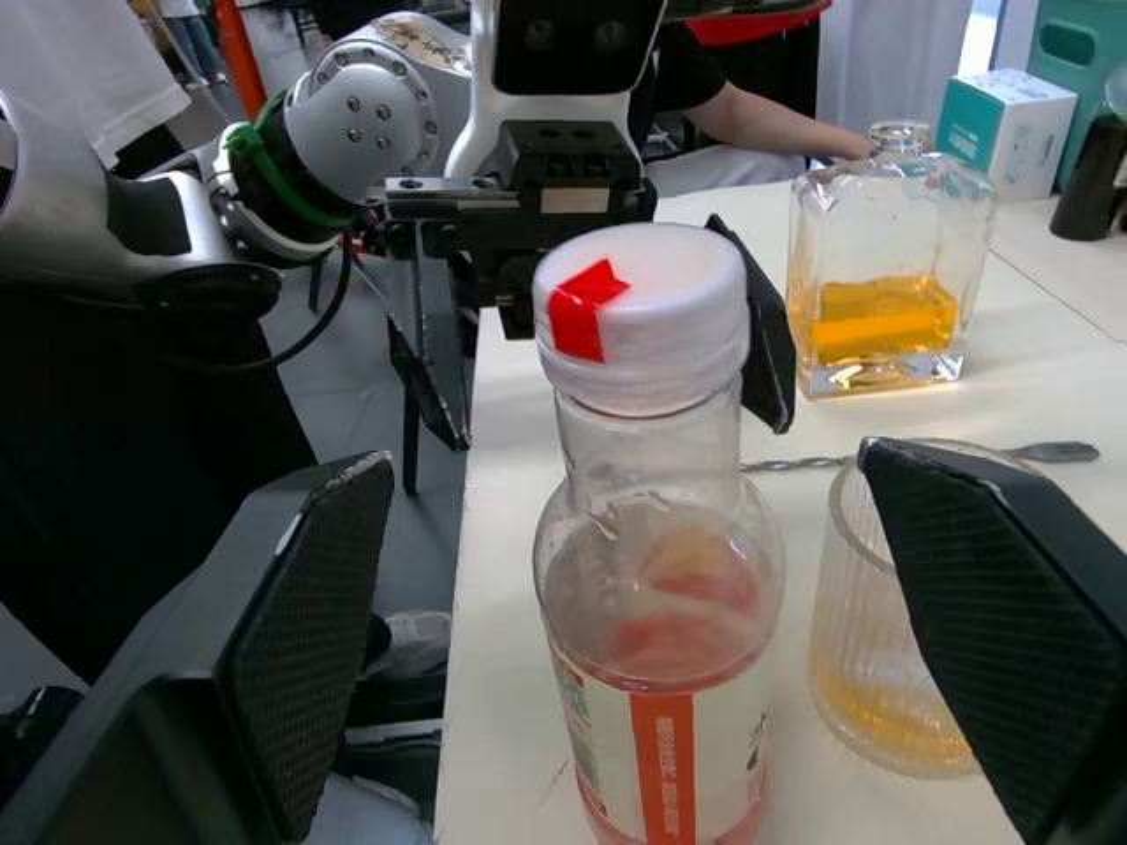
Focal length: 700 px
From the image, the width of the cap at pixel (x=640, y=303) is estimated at 3cm.
